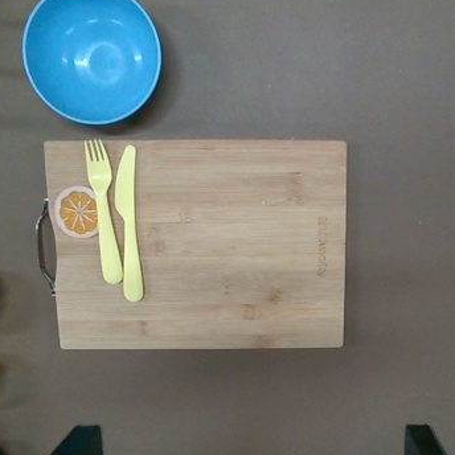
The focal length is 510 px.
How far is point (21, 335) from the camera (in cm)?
60.0
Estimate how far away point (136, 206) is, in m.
0.564
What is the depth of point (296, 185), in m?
0.566
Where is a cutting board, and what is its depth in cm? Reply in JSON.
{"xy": [240, 217], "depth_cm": 57.0}
